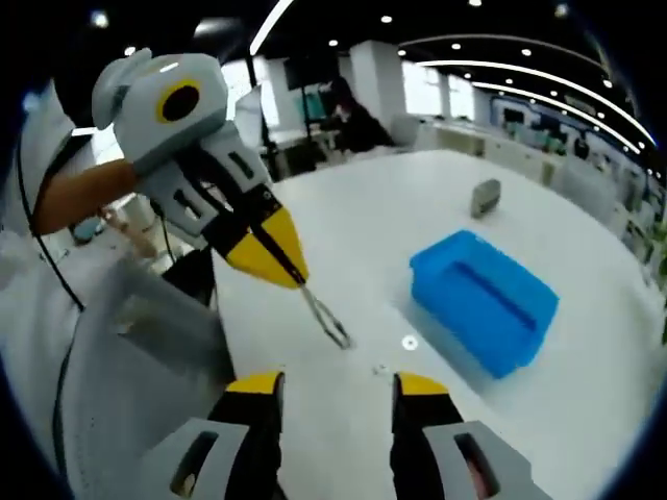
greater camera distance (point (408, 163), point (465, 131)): point (465, 131)
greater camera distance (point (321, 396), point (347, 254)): point (347, 254)
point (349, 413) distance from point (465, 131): 319.9 cm
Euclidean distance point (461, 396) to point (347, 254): 25.6 cm
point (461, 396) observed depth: 16.2 cm
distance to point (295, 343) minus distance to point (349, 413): 6.4 cm
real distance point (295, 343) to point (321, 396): 7.0 cm
